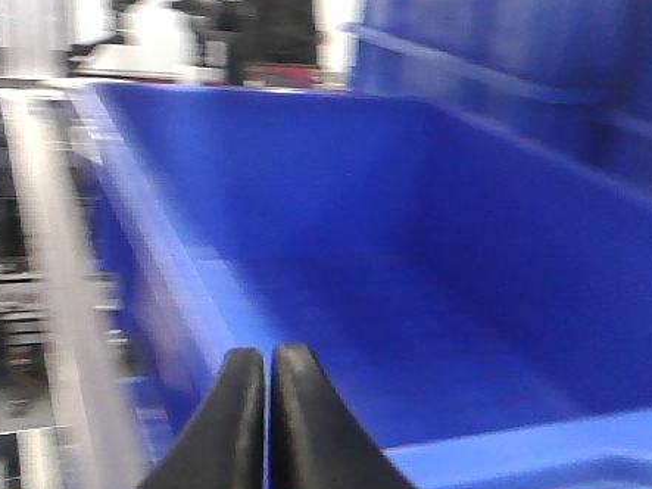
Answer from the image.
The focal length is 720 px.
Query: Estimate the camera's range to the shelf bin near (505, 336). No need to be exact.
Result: It's roughly 60cm from the lens.
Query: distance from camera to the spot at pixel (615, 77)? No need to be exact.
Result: Around 75cm.
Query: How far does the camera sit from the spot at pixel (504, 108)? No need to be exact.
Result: It's roughly 78cm from the lens.
